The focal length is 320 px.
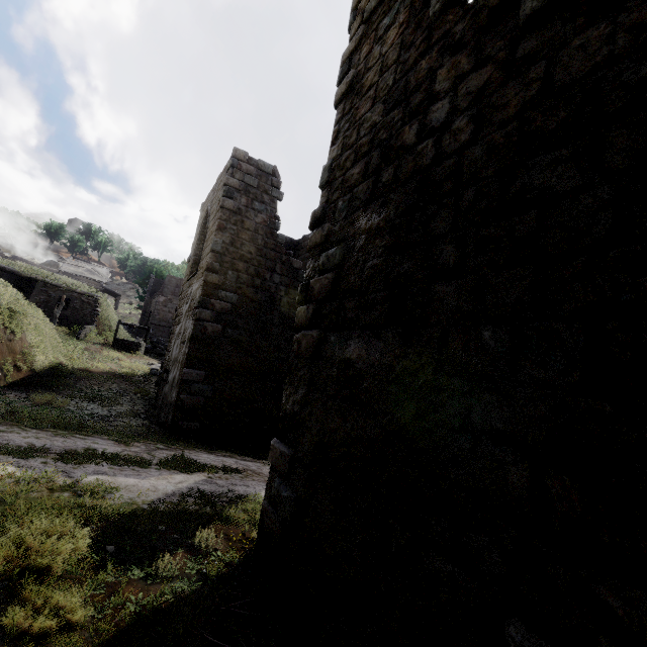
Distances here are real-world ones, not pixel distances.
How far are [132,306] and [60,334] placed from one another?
64.3m

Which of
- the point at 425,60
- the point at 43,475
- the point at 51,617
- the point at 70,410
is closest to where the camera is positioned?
the point at 51,617

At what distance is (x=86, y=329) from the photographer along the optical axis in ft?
70.4

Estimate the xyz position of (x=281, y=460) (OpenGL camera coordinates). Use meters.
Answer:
(-0.59, -1.92, -4.53)

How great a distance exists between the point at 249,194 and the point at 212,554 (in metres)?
11.3

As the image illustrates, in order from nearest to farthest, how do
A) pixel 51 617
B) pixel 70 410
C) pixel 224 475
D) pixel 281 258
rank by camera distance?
pixel 51 617 → pixel 224 475 → pixel 70 410 → pixel 281 258

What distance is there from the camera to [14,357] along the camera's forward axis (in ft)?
38.4

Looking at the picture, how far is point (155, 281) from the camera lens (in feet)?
169

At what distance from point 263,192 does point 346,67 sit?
7379mm

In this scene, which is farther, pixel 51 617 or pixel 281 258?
pixel 281 258

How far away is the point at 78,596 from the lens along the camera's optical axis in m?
3.03

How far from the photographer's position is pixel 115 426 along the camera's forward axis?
9828 mm

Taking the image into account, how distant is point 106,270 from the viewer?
45656 mm

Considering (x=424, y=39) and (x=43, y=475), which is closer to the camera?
(x=424, y=39)

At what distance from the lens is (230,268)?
11.8m

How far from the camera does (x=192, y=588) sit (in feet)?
12.2

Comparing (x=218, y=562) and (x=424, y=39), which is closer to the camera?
(x=424, y=39)

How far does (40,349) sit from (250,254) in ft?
31.8

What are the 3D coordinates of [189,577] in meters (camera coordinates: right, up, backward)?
(-1.63, -3.09, -3.93)

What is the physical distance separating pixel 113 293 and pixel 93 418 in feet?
132

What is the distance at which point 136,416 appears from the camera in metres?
11.7

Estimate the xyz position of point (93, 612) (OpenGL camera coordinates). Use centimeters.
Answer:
(-215, -270, -303)

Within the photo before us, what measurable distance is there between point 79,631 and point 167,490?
3.11 metres
